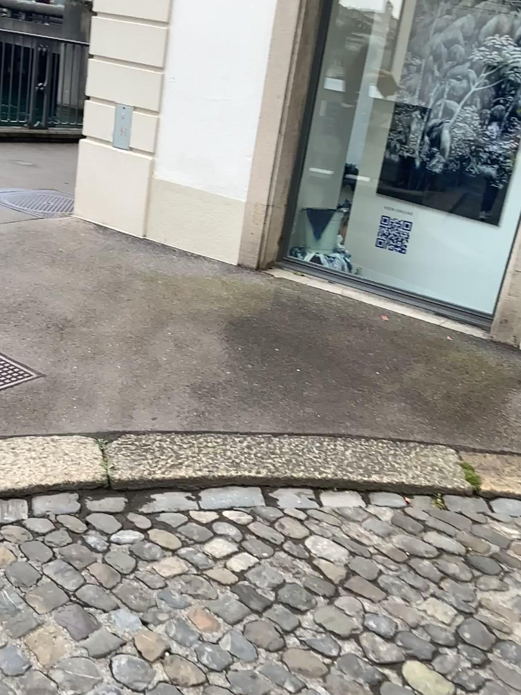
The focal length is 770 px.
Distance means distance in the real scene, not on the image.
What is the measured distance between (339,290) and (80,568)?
114 inches

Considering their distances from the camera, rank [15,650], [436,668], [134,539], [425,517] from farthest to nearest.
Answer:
[425,517]
[134,539]
[436,668]
[15,650]

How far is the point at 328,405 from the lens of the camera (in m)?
3.28

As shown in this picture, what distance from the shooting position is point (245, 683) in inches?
72.5

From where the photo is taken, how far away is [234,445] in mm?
2915

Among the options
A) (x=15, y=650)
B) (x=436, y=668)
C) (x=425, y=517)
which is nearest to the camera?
(x=15, y=650)

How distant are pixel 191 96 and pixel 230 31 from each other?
49 centimetres

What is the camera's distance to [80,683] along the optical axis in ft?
5.85

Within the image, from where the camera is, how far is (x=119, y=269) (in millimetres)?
4576

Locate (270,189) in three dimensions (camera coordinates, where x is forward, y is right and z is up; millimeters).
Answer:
(4800, 65, 995)

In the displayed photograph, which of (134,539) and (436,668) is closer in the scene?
(436,668)

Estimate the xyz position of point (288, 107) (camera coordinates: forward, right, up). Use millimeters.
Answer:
(4645, 174, 1476)

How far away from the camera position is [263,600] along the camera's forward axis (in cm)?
213

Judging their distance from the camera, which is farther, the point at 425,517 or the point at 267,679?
the point at 425,517

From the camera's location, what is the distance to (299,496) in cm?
269

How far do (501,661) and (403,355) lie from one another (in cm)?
201

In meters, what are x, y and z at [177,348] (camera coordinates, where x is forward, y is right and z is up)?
(3.62, -0.39, 0.00)

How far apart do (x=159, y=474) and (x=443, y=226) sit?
2675 millimetres

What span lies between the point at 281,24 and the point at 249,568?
3.37 m

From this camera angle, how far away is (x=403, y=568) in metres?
2.36

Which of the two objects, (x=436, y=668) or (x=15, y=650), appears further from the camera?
(x=436, y=668)

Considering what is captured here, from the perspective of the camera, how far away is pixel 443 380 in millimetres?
3673

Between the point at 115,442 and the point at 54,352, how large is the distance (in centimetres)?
78
